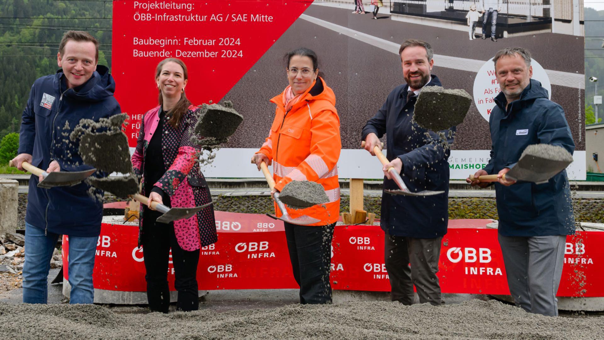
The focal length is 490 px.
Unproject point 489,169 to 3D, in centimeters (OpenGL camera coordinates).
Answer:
(105, 0, -272)

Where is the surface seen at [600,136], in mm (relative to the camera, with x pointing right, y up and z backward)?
(13602, 1540, -22156)

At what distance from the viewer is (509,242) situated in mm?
2533

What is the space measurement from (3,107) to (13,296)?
2203 inches

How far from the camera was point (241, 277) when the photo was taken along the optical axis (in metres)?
3.75

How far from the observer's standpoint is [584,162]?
4.08 metres

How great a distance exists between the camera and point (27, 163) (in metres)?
2.46

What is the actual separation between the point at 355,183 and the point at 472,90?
1.29m

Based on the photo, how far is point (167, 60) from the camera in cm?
282

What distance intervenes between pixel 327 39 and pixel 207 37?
1.03 metres

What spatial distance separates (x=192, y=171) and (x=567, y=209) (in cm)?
196

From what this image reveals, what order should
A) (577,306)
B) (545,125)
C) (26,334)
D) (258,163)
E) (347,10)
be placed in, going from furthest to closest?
(347,10), (577,306), (258,163), (545,125), (26,334)

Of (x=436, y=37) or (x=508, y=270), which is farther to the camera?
(x=436, y=37)

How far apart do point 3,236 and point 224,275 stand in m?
3.68

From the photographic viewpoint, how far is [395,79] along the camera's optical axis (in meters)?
4.20

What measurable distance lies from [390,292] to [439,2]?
2.51 m

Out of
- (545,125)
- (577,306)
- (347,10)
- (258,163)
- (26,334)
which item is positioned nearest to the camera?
(26,334)

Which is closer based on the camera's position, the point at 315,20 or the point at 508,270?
the point at 508,270

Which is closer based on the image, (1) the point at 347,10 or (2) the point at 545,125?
(2) the point at 545,125

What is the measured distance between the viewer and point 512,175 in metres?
2.32

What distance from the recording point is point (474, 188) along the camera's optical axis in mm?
15938

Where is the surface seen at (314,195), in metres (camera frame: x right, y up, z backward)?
(0.06, -0.13, -2.38)

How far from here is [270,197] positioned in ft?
29.9
